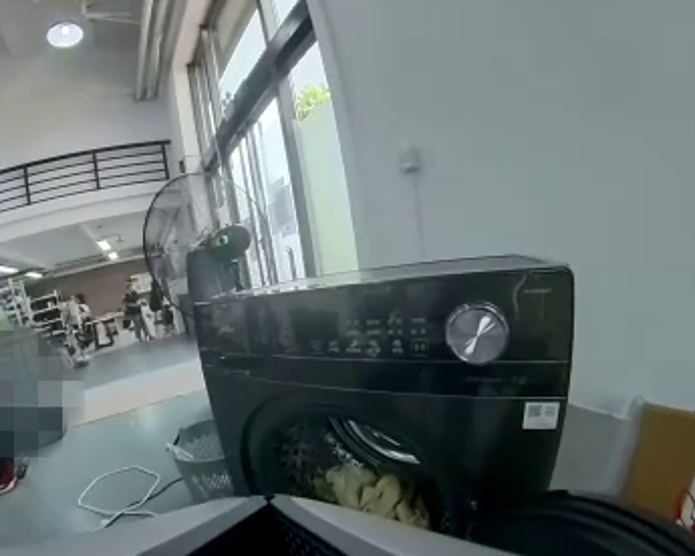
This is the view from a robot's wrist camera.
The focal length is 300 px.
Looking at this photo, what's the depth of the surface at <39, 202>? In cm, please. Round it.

Approximately 319 cm.

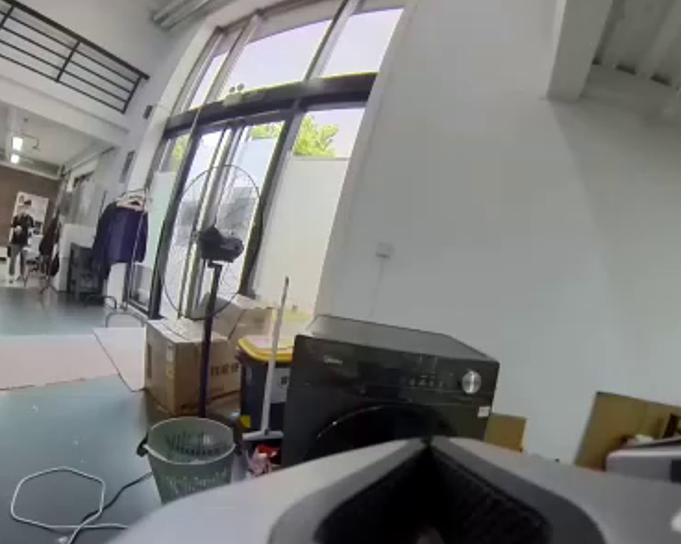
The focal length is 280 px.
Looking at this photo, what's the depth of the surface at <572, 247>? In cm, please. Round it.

Approximately 112 cm.

